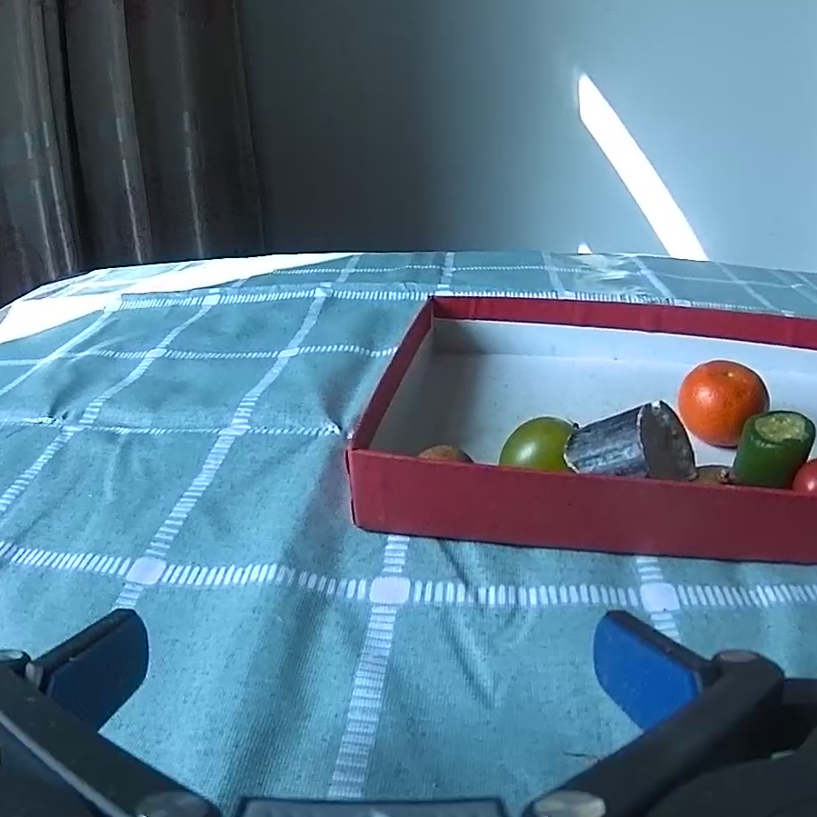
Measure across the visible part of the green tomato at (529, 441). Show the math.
Actual size: about 2.2 cm
Edges: (506, 440), (566, 445)
Apparent size = sqrt((566 - 506)^2 + (445 - 440)^2) = 60 px
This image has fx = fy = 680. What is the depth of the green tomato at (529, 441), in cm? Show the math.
Distance = focal length * actual size / apparent size = 680 * 2.2 / 60 = 24.9 cm
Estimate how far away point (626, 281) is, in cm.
52.9
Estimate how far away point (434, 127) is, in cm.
110.8
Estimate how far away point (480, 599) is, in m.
0.214
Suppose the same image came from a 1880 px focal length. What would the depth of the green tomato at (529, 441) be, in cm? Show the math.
Distance = focal length * actual size / apparent size = 1880 * 2.2 / 60 = 68.9 cm
